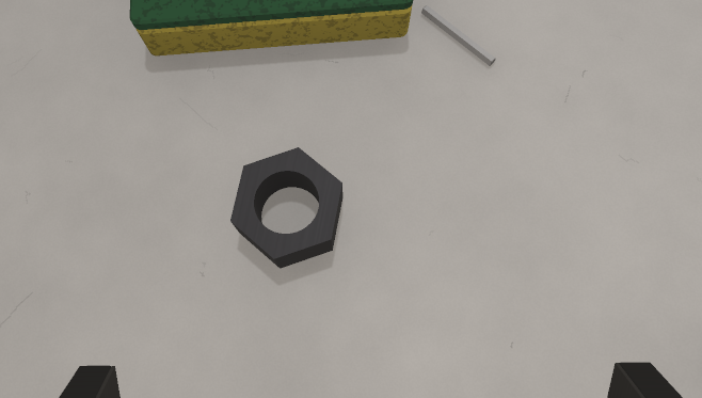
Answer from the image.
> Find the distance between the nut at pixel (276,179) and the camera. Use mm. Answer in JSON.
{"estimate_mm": 232}
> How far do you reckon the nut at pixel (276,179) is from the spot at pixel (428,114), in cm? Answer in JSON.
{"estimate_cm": 7.1}
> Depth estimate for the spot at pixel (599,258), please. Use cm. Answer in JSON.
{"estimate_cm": 23.7}
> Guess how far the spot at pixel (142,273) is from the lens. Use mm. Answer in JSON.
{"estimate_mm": 234}
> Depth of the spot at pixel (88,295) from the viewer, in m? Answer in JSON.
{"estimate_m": 0.231}
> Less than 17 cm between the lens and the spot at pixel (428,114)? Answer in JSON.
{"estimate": false}
